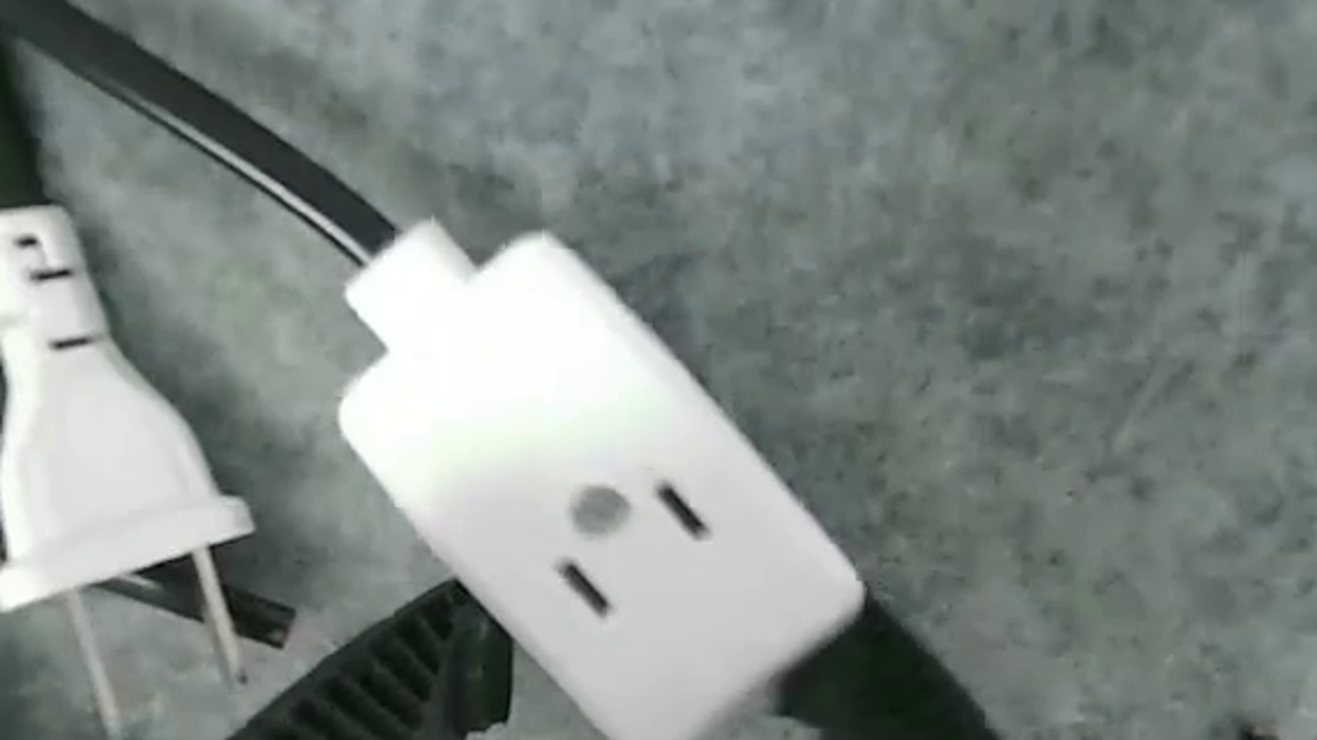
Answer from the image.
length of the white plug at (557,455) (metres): 0.054
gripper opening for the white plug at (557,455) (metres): 0.029
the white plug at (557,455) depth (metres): 0.096
